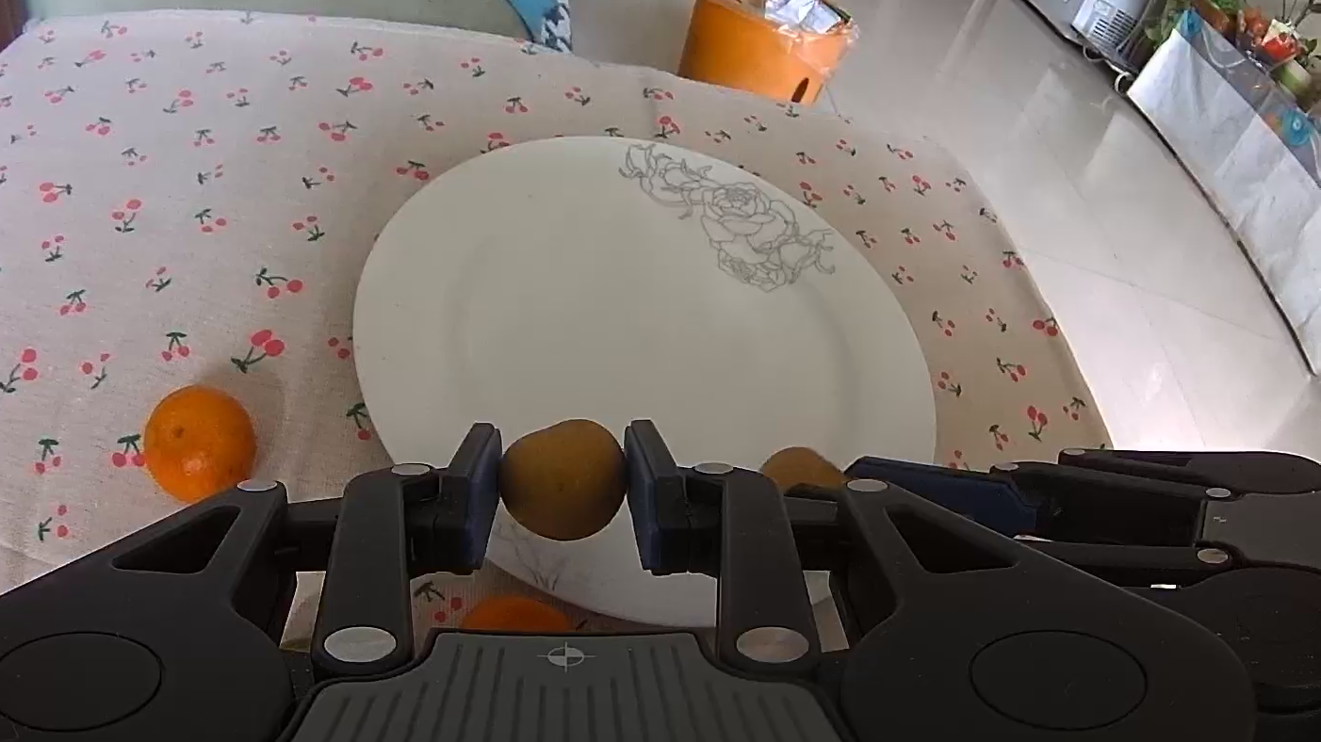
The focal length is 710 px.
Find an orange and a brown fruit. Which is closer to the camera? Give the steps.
Orange: at (198, 436), depth ≈ 16.1 cm
Brown fruit: at (559, 475), depth ≈ 13.1 cm
Comparison: 13.1 < 16.1
Answer: brown fruit
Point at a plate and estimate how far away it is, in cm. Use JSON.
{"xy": [606, 279], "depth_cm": 25.7}
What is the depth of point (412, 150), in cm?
29.5
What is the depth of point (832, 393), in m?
0.237
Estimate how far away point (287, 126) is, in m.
0.287
